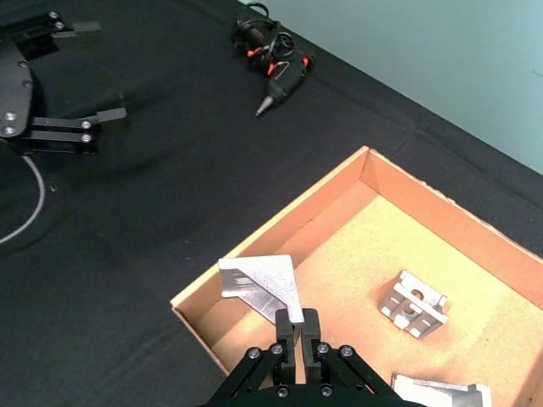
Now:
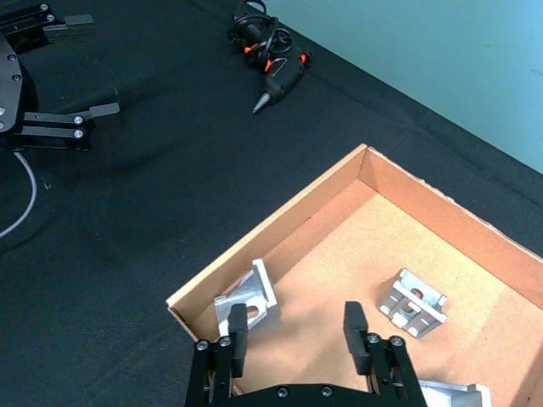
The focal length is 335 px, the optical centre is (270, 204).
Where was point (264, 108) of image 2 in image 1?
[266, 111]
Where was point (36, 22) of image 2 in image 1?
[46, 29]
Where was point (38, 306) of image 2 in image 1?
[45, 306]
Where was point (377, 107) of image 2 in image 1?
[378, 109]
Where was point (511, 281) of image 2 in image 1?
[512, 283]
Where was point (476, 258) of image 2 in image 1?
[477, 259]
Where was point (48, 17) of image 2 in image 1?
[57, 24]
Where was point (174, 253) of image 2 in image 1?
[178, 255]
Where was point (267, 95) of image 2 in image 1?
[270, 98]
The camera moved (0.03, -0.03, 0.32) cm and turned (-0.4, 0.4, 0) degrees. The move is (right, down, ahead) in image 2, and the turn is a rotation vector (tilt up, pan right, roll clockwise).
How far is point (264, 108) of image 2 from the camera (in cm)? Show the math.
In image 1: (266, 111)
Lens distortion: small
With the camera's turn undone = (266, 111) rotated by (0.4, -0.4, 0) degrees = (264, 108)
Disparity in x = 264 - 264 = 0 px, too small to triangulate
Depth: about 36.7 cm
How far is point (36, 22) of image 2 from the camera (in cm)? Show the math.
In image 1: (46, 29)
Lens distortion: small
With the camera's turn undone = (46, 29) rotated by (0.4, -0.4, 0) degrees = (42, 25)
Disparity in x = 42 - 36 = 6 px, too small to triangulate
Depth: about 22.9 cm
